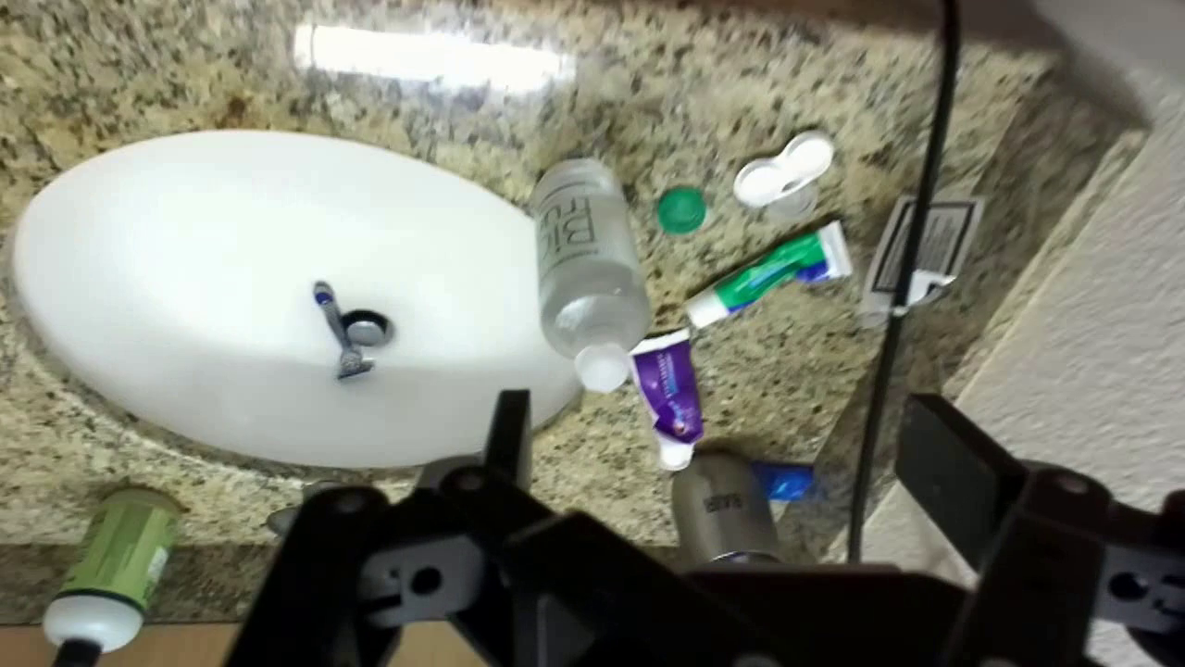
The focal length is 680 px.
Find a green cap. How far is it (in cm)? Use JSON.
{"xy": [681, 210], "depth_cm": 44.0}
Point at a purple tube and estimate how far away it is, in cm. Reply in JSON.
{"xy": [671, 384], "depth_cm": 52.4}
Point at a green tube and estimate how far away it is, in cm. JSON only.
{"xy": [759, 279], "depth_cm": 46.8}
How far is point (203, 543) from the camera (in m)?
0.67
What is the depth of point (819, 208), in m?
0.45
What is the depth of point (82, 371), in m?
0.51
